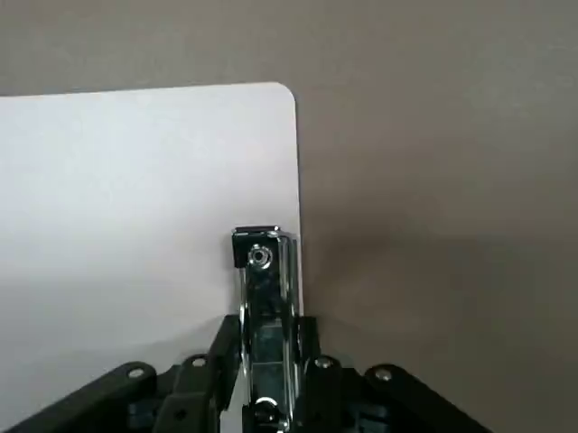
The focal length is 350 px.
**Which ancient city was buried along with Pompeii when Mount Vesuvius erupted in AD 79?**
Herculaneum was also buried when Mount Vesuvius erupted in AD 79.

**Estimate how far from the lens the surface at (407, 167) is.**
Close to 155 millimetres.

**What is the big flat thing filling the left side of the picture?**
A white panel with a rounded corner

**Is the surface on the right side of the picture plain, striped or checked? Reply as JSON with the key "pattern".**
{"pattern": "plain"}

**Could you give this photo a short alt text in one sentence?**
A black gripper holds a shiny metal object at the edge of a flat white panel on a brownish-grey surface.

